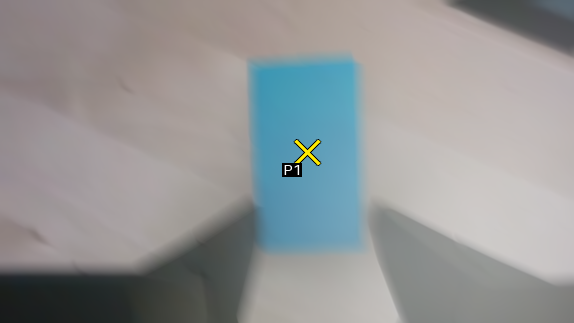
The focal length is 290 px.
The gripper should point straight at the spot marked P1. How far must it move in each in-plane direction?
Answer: 0.5 centimeters left and 2.8 centimeters up
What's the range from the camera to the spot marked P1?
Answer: 9.0 centimeters
